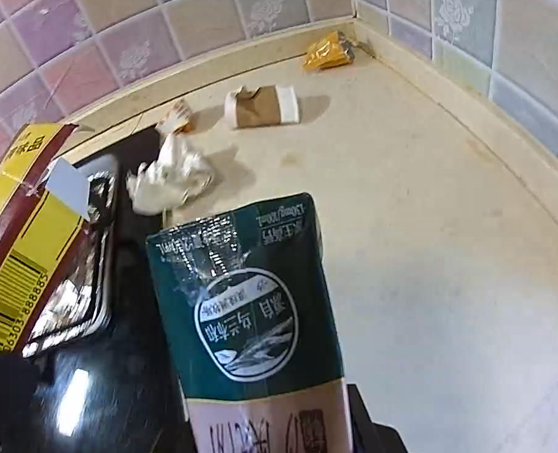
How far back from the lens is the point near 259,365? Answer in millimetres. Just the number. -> 91
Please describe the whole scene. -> A dark green and pale pink carton is held in front of the camera over a beige counter. Crumpled white tissue, a brown-and-white roll-shaped item and small wrappers lie further back near a pastel tiled wall. A yellow and dark red package is at the left, above a shiny black surface.
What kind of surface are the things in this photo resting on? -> They are on a beige countertop with a tiled wall behind it.
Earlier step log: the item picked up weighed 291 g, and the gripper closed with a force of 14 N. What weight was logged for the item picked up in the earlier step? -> 291 g
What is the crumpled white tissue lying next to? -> The black stove-like surface
